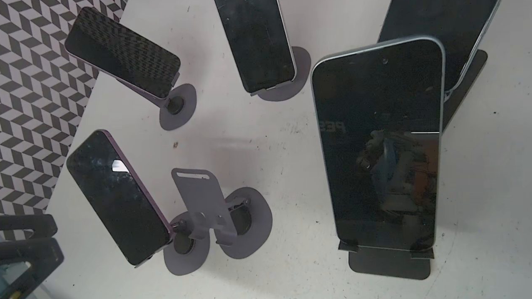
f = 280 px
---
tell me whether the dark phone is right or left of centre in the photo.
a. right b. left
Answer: a
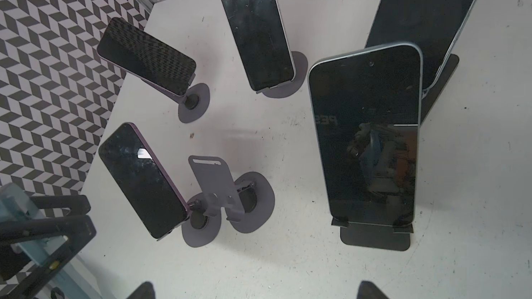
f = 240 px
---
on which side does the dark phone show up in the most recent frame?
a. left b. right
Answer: b
